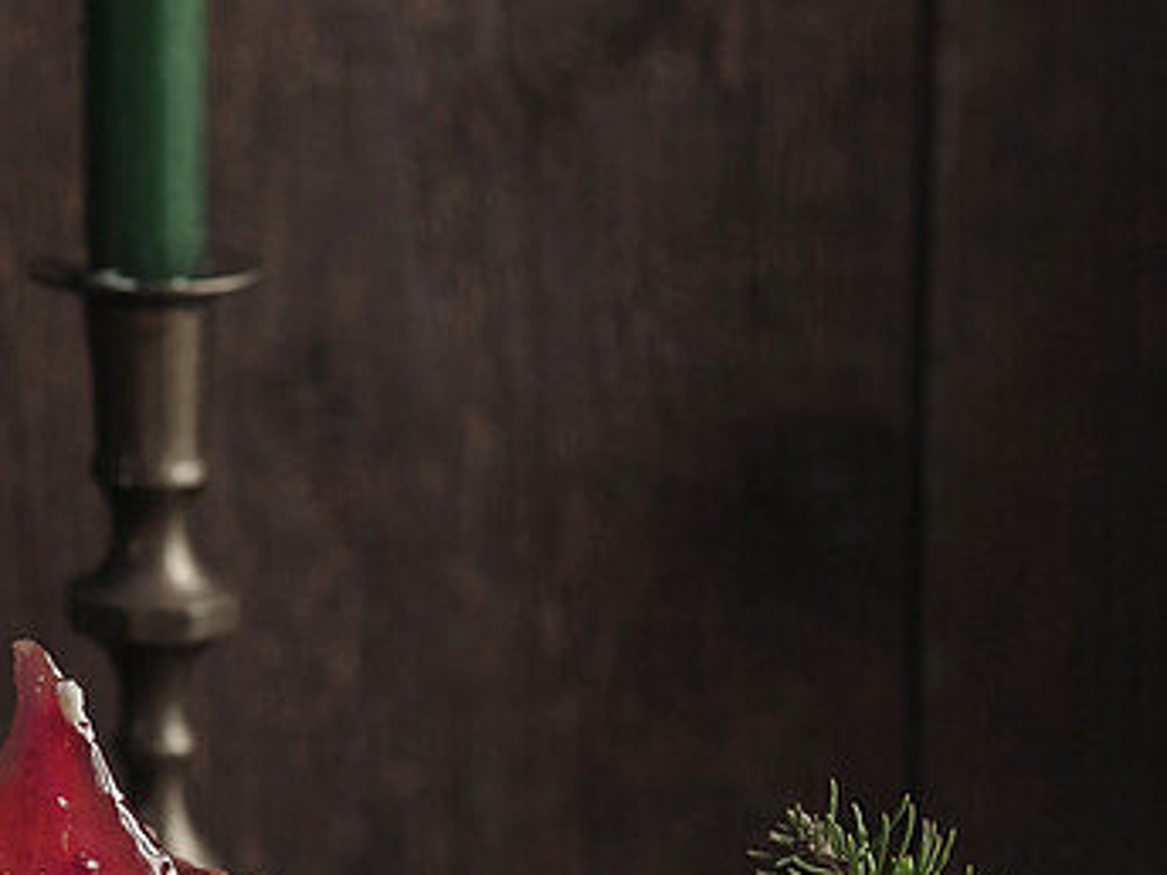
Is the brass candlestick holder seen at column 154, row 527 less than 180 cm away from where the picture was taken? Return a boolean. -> True
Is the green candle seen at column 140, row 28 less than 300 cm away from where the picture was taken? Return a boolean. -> True
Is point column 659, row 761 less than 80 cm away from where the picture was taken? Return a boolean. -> False
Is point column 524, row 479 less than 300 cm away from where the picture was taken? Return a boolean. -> True
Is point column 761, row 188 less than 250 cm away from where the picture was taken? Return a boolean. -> True
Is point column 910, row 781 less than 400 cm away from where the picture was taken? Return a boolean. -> True
